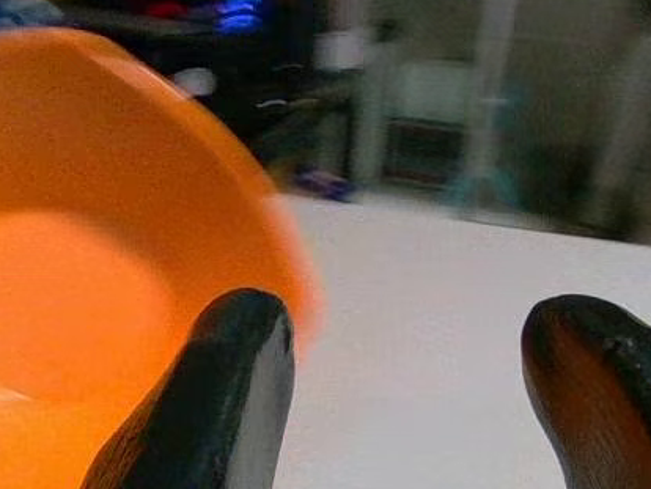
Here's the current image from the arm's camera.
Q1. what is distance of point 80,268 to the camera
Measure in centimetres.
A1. 30

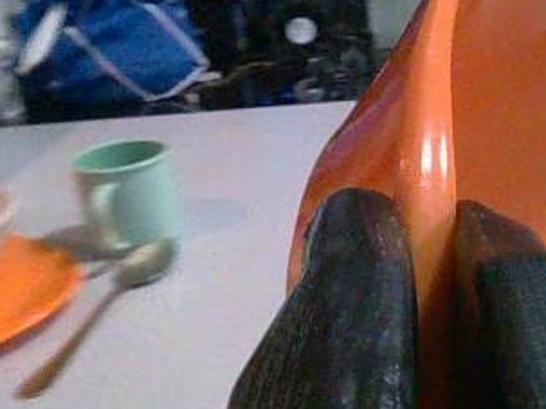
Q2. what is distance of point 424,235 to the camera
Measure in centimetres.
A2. 8

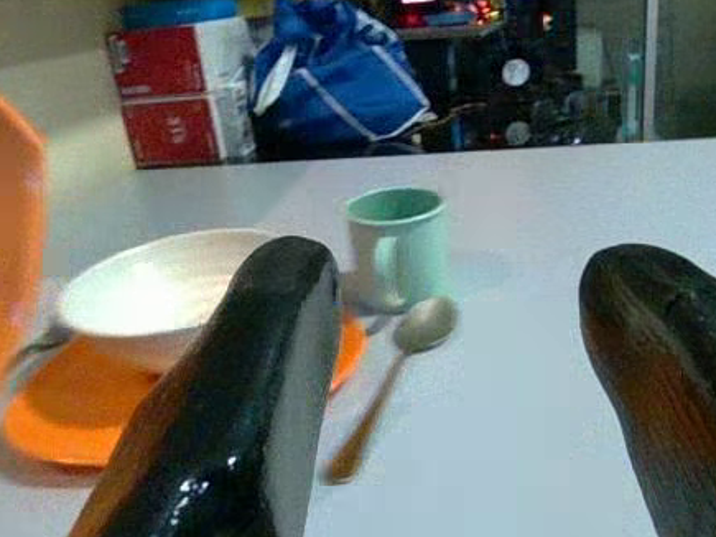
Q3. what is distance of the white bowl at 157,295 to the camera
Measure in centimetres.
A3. 51

